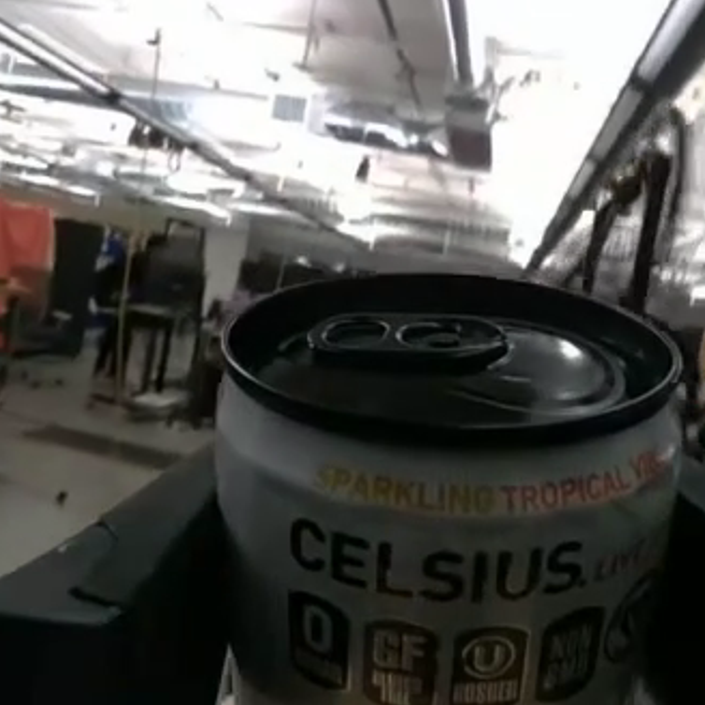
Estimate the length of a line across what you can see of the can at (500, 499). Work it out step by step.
Actual size ≈ 5.1 cm
Edge pixels: (220, 499), (673, 499)
Apparent size = 673 - 220 = 453 px
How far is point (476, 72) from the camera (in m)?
3.926
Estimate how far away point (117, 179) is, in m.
5.432
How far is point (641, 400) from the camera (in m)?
0.074
